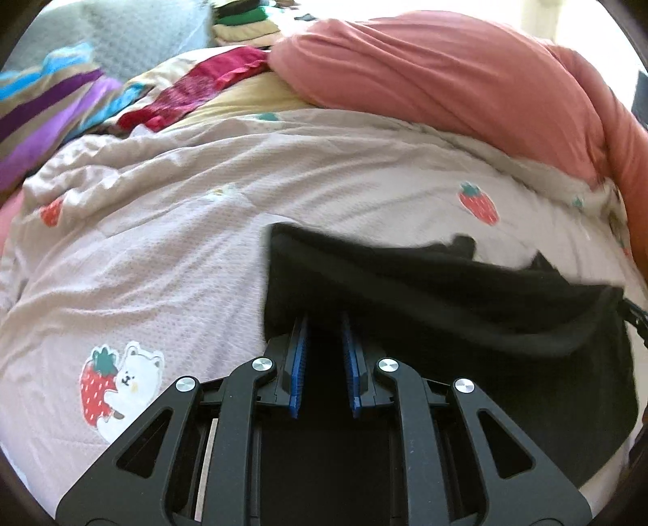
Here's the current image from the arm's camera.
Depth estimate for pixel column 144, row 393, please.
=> 4.9 in.
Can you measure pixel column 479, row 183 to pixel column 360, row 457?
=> 14.0 in.
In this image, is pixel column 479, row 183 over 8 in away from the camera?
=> Yes.
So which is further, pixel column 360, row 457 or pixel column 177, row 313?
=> Pixel column 177, row 313.
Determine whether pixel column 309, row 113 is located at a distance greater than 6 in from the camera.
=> Yes.
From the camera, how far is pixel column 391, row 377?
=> 2.7 in.
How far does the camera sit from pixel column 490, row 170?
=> 12.6 in.
